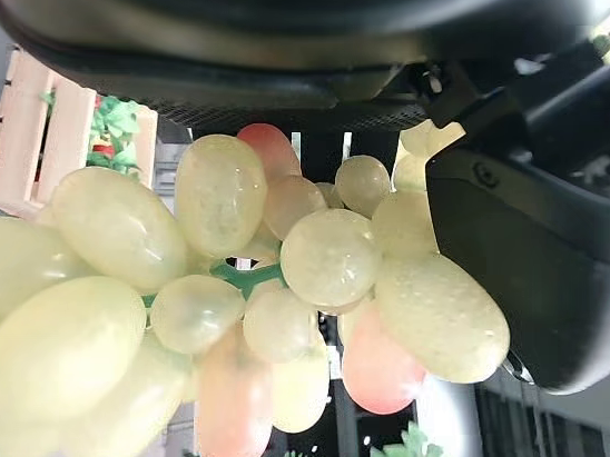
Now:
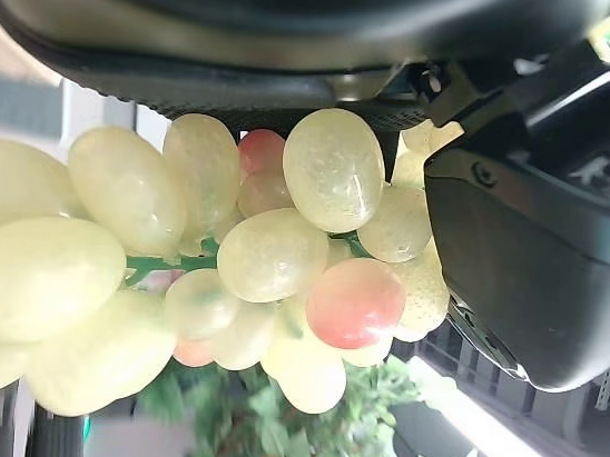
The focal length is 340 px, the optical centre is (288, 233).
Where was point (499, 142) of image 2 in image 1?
on the gripper
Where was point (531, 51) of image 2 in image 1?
on the gripper
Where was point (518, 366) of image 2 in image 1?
on the gripper
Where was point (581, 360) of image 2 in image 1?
on the gripper
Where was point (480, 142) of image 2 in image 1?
on the gripper
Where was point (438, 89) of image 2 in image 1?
on the gripper
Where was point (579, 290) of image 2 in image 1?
on the gripper
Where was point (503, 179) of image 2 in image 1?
on the gripper
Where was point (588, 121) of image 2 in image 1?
on the gripper
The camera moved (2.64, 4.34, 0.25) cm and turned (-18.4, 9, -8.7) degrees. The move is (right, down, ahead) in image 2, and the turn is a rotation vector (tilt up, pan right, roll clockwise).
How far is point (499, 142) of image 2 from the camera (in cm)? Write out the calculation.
In image 1: it moves with the camera, so can't triangulate
Depth by eye ≈ 5.7 cm
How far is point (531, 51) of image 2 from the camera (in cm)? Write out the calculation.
In image 1: it moves with the camera, so can't triangulate
Depth by eye ≈ 5.0 cm
